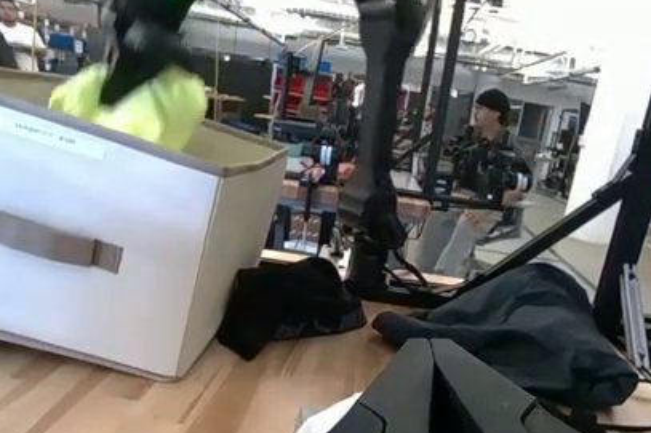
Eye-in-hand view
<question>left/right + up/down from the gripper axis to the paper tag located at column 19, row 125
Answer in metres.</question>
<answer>left by 0.299, up by 0.029</answer>
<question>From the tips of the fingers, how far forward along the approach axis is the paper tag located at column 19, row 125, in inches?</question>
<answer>12.6</answer>
